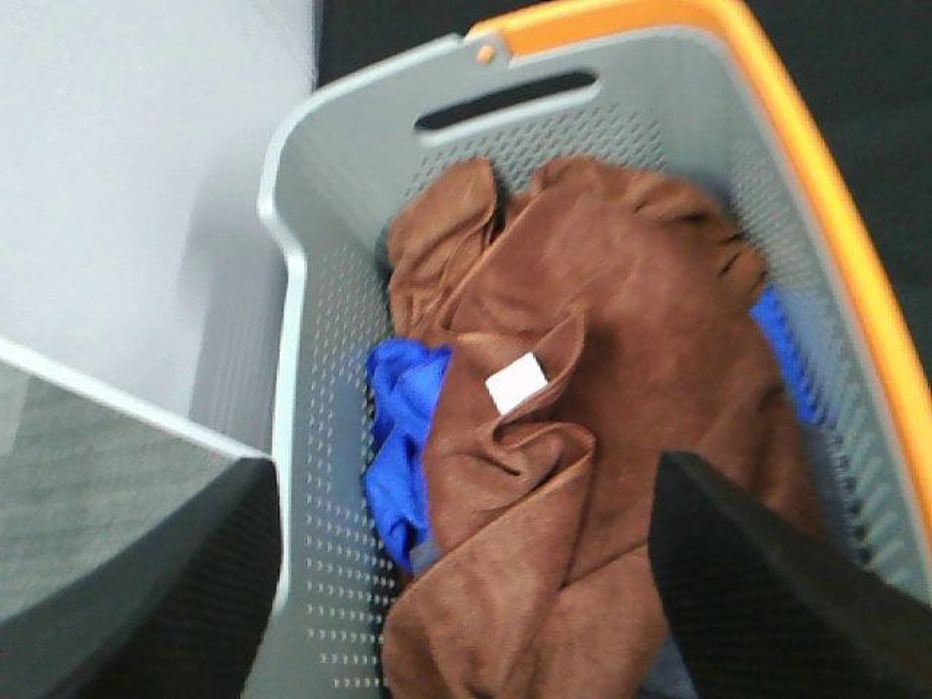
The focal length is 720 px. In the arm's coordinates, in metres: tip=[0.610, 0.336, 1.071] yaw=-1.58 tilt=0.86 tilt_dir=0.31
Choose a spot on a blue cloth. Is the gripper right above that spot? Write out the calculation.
Blue cloth: at (401, 439)
Spot straight below the gripper: (625, 601)
Offset right in the picture ≈ -0.130 m
Offset up in the picture ≈ 0.095 m
Picture right, in the arm's axes = (cos(yaw), sin(yaw)) = (cos(-1.58), sin(-1.58)) = (-0.009, -1.000)
Picture up, in the arm's axes = (-sin(yaw), cos(yaw)) = (1.000, -0.009)
Move = offset right × picture right + offset up × picture up = -0.130 × (-0.009, -1.000) + 0.095 × (1.000, -0.009) = (0.096, 0.129) m
Goal = tip + move = (0.610, 0.336) + (0.096, 0.129) = (0.706, 0.465) m
Length of the move = √(0.096² + 0.129²) = 0.161 m
Lined up (within 0.02 m)? 0.161 ≥ 0.02, so no
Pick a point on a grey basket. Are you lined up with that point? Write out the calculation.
Grey basket: at (313, 439)
Spot straight below the gripper: (625, 601)
Offset right in the picture ≈ -0.153 m
Offset up in the picture ≈ 0.081 m
Picture right, in the arm's axes = (cos(yaw), sin(yaw)) = (cos(-1.58), sin(-1.58)) = (-0.009, -1.000)
Picture up, in the arm's axes = (-sin(yaw), cos(yaw)) = (1.000, -0.009)
Move = offset right × picture right + offset up × picture up = -0.153 × (-0.009, -1.000) + 0.081 × (1.000, -0.009) = (0.082, 0.152) m
Goal = tip + move = (0.610, 0.336) + (0.082, 0.152) = (0.692, 0.488) m
Length of the move = √(0.082² + 0.152²) = 0.173 m
Lined up (within 0.02 m)? 0.173 ≥ 0.02, so no
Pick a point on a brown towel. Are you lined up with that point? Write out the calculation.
Brown towel: at (612, 366)
Spot straight below the gripper: (625, 601)
Offset right in the picture ≈ -0.002 m
Offset up in the picture ≈ 0.126 m
Picture right, in the arm's axes = (cos(yaw), sin(yaw)) = (cos(-1.58), sin(-1.58)) = (-0.009, -1.000)
Picture up, in the arm's axes = (-sin(yaw), cos(yaw)) = (1.000, -0.009)
Move = offset right × picture right + offset up × picture up = -0.002 × (-0.009, -1.000) + 0.126 × (1.000, -0.009) = (0.126, 0.001) m
Goal = tip + move = (0.610, 0.336) + (0.126, 0.001) = (0.736, 0.337) m
Length of the move = √(0.126² + 0.001²) = 0.126 m
Lined up (within 0.02 m)? 0.126 ≥ 0.02, so no
